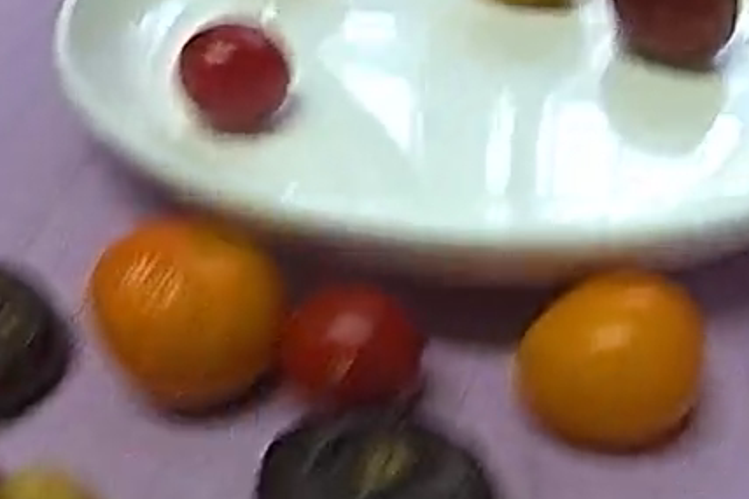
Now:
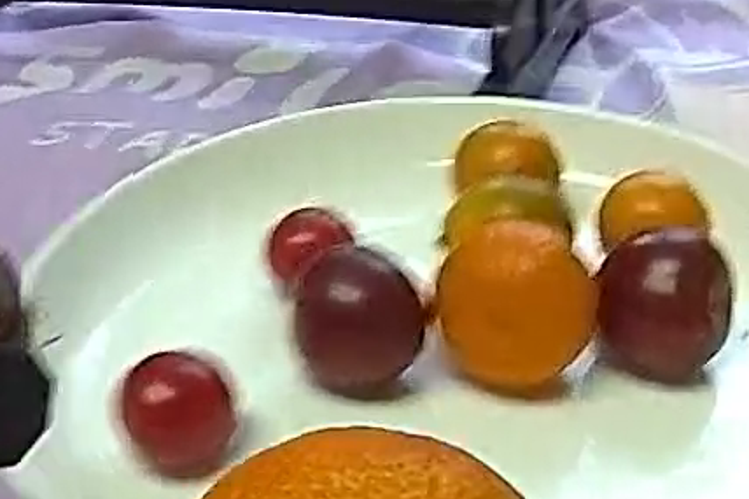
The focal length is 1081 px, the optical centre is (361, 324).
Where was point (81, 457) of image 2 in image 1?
[141, 122]
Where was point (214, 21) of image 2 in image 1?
out of view
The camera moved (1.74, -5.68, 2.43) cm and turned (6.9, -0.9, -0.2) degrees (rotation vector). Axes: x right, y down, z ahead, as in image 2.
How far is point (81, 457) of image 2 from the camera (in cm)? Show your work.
Same point in image 1: (141, 122)
Lens distortion: too large to triangulate
Estimated depth ≈ 28.1 cm
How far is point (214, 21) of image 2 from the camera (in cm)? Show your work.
Same point in image 1: out of view, so can't triangulate
Estimated depth ≈ 55.0 cm
